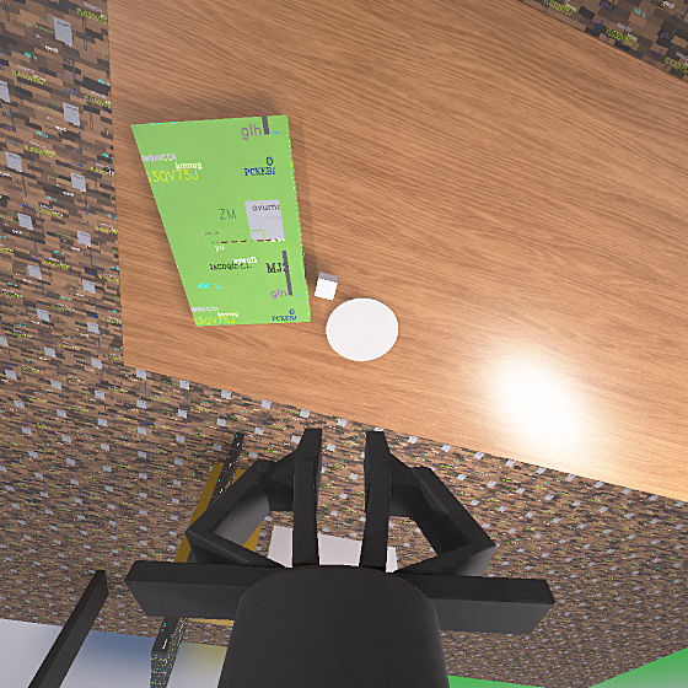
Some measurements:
1. What depth does the camera see point (114,33) at?
Options: 51.5 cm | 17.3 cm | 29.8 cm
29.8 cm
2. What's the range from the camera to the cube at (326,285)?
Options: 39.9 cm | 21.5 cm
39.9 cm
3. What's the z-distance of the coaster at (361,328) from the camera?
Options: 45.2 cm | 97.8 cm | 20.9 cm | 211.7 cm
45.2 cm
